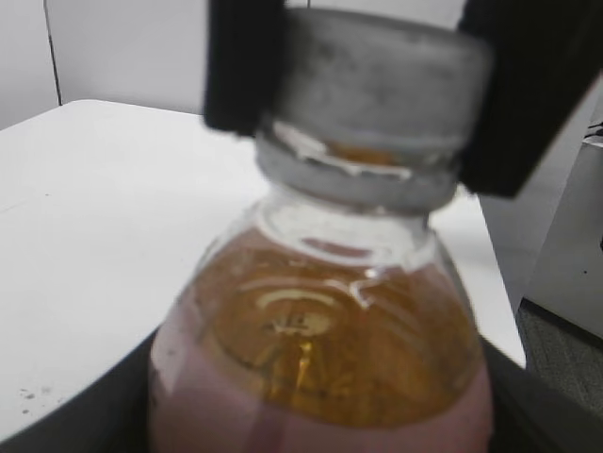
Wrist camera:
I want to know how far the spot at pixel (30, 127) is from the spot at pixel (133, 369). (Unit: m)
0.591 m
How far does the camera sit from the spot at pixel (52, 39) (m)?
0.665 m
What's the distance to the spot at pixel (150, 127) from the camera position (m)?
0.607 m
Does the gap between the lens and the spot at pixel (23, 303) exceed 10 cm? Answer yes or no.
yes
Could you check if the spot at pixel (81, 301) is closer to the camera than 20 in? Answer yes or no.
yes
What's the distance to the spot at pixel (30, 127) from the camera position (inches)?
22.4 in
